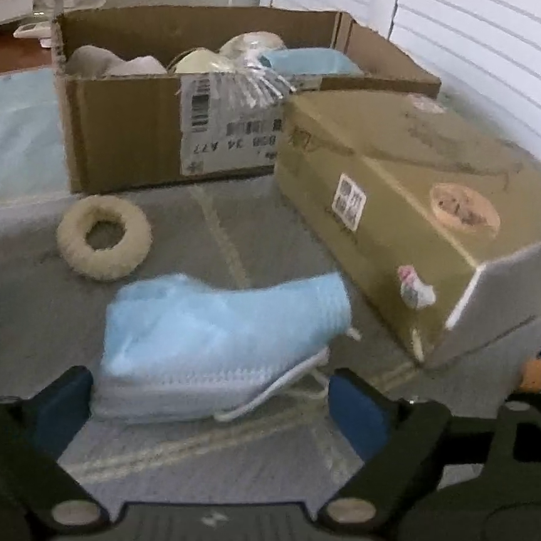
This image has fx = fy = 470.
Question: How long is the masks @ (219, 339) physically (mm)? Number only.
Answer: 74

